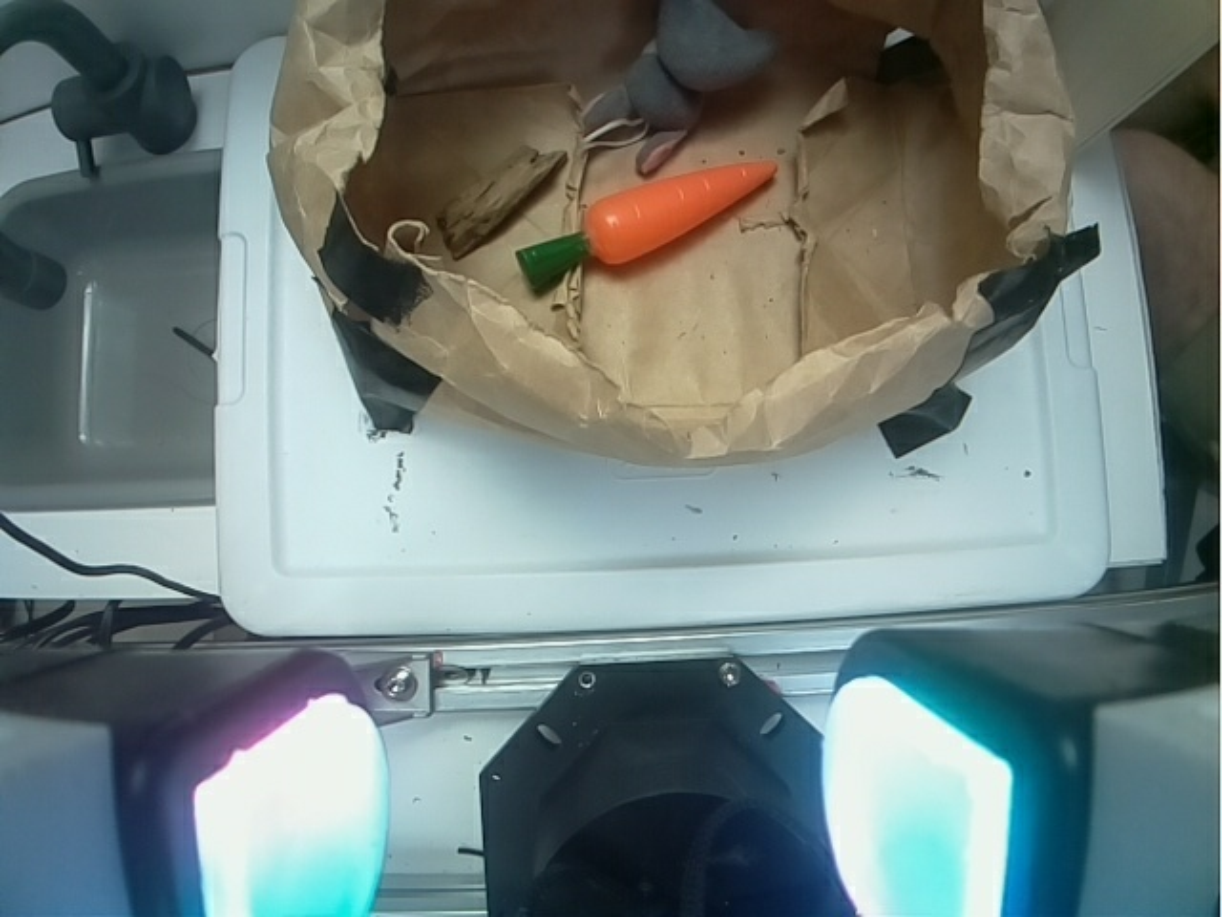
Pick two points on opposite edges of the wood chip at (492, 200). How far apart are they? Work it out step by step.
Actual size ~ 6.7 cm
Edge pixels: (442, 241), (554, 151)
Apparent size = sqrt((554 - 442)**2 + (241 - 151)**2) = 144 px
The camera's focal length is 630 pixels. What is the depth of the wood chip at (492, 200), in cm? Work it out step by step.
Depth = focal length * actual size / apparent size = 630 * 6.7 / 144 = 29.3 cm
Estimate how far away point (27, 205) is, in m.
0.31
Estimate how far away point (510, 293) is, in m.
0.28
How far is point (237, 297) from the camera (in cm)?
29.8
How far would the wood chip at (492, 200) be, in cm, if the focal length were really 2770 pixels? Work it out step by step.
Depth = focal length * actual size / apparent size = 2770 * 6.7 / 144 = 128.9 cm
